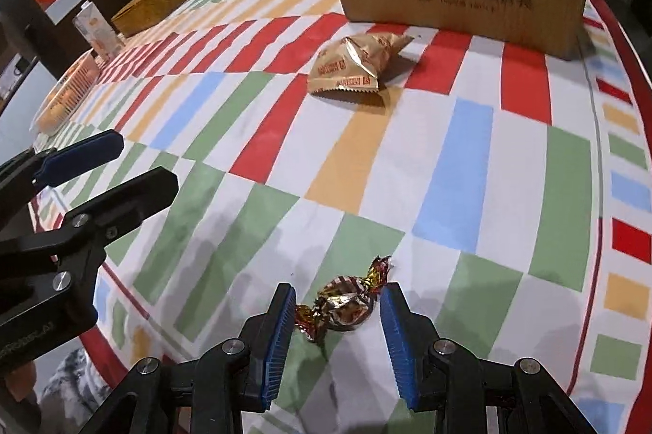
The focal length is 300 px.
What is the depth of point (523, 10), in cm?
16.7
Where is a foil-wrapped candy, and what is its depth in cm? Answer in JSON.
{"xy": [345, 302], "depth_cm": 13.7}
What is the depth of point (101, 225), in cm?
8.1
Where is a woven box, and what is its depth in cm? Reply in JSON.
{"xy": [153, 5], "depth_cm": 50.4}
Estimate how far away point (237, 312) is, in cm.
16.0
